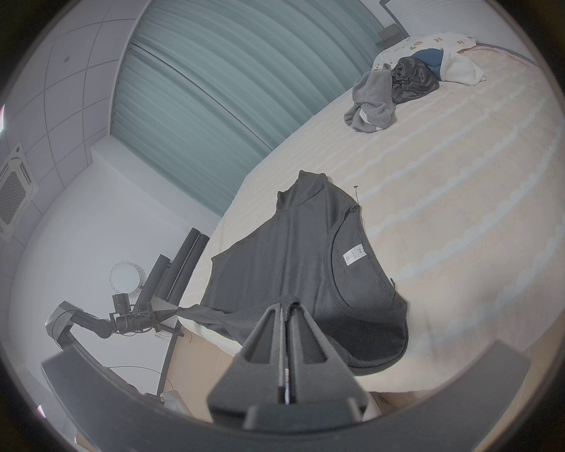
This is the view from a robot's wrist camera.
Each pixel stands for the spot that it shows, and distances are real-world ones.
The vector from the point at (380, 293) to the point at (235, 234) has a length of sixty-three centimetres.
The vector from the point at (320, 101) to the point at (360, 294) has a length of one hundred sixty-one centimetres.
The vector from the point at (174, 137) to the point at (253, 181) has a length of one hundred fifty-six centimetres.
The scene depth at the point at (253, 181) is one hundred thirteen centimetres.
